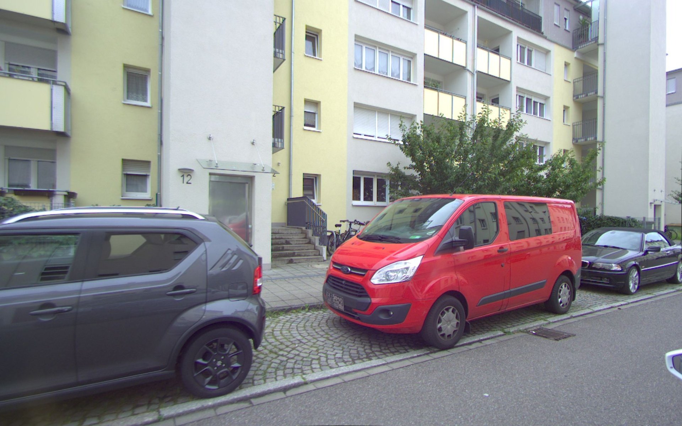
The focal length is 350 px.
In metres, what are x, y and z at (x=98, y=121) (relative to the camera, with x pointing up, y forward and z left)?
(2.64, 10.19, 7.12)

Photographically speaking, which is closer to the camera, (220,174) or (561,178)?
(220,174)

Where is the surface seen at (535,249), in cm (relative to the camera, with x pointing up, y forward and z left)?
(-52, 553, -304)

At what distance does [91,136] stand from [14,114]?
1709mm

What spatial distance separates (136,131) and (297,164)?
5.31m

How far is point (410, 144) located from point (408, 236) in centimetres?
953

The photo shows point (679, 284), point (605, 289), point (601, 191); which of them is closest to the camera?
point (605, 289)

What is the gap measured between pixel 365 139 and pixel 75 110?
9930 millimetres

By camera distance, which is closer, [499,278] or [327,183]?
[499,278]

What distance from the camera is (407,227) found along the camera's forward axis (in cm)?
488

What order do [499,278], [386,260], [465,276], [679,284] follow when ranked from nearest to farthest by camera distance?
[386,260] → [465,276] → [499,278] → [679,284]

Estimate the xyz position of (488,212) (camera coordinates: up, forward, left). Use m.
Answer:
(0.04, 5.06, -2.10)

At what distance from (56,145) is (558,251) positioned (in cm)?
1244

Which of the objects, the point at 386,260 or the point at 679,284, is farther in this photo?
the point at 679,284

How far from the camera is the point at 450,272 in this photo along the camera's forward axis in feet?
14.4

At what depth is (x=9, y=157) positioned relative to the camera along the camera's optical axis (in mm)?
9921

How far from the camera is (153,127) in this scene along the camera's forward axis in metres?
10.9

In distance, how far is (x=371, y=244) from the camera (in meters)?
4.66

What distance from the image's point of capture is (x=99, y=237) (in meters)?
3.36

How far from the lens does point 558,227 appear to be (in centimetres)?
607

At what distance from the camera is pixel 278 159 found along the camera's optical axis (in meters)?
13.0

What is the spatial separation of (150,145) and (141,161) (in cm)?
59

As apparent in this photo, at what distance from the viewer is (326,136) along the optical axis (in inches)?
551
